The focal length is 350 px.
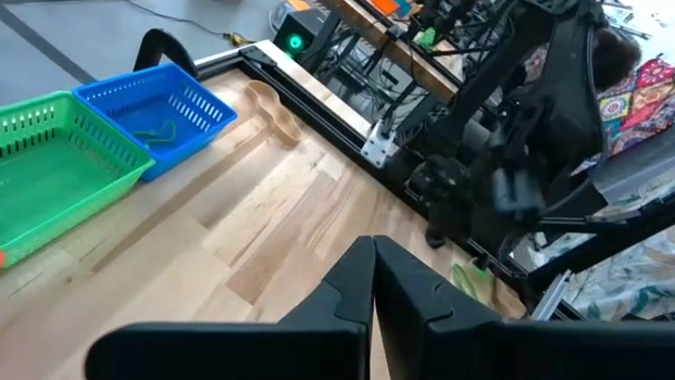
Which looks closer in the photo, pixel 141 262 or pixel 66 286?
pixel 66 286

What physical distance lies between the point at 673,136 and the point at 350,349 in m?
3.95

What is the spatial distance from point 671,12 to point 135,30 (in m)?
5.05

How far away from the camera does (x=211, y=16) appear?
2522 mm

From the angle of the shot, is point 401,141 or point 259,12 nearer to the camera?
point 401,141

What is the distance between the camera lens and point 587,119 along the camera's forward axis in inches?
15.07

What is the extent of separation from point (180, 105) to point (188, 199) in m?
0.15

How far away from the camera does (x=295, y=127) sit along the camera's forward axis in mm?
634

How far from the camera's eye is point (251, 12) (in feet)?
9.70

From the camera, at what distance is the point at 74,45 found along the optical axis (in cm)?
163.2

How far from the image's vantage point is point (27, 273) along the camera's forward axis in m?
0.29

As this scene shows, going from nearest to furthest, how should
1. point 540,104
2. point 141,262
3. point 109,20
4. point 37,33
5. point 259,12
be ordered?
1. point 141,262
2. point 540,104
3. point 37,33
4. point 109,20
5. point 259,12

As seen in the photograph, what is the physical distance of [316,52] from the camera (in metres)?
2.07

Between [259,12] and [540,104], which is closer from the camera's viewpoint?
[540,104]

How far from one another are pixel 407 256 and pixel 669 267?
296.7 cm

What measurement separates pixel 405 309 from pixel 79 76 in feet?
6.30

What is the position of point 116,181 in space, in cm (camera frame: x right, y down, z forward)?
(-20.0, -0.7, 32.0)

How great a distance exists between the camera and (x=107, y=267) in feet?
1.07

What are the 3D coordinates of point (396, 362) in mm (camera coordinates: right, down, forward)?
(13, 39, 79)

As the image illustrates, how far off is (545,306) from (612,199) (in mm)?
3041

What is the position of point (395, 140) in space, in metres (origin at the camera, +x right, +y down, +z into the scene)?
(0.130, -0.111, 0.792)

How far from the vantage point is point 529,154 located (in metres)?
0.40

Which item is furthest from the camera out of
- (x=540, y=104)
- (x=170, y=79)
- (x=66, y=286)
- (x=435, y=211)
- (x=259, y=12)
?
(x=259, y=12)
